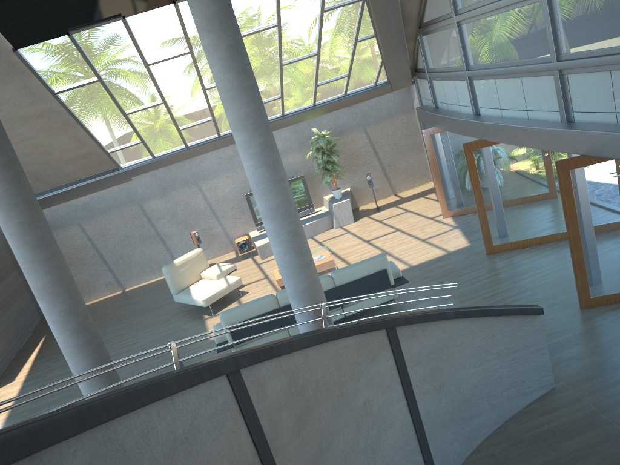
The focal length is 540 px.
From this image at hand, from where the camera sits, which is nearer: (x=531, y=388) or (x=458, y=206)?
(x=531, y=388)

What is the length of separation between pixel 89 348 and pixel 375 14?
744 centimetres

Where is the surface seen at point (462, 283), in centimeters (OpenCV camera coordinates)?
(242, 80, 849)

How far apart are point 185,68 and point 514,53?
5307 mm

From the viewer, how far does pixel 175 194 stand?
13.5 metres

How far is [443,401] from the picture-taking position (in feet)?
15.8

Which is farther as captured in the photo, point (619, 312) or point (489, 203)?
point (489, 203)

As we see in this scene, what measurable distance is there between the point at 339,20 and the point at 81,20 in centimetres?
435

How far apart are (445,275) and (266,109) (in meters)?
5.47

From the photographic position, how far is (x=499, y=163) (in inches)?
341

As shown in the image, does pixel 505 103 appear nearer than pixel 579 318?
No

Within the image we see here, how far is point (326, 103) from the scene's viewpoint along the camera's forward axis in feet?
40.7

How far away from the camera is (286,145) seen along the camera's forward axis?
13.7 m

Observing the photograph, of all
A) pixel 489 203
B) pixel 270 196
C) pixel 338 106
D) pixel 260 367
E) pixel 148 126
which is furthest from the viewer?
pixel 338 106

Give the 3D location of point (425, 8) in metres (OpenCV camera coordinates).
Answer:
(2.18, -4.20, 10.09)

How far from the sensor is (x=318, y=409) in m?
3.45

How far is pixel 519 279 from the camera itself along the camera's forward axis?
8.06 m

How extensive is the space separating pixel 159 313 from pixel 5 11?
6.46 meters

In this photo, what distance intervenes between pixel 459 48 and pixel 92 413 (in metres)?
8.63

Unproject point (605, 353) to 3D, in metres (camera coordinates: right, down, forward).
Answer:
(3.24, 1.33, 5.90)

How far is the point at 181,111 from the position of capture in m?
10.5

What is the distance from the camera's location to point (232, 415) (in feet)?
8.56

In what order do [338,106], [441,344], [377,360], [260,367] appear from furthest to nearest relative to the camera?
[338,106]
[441,344]
[377,360]
[260,367]
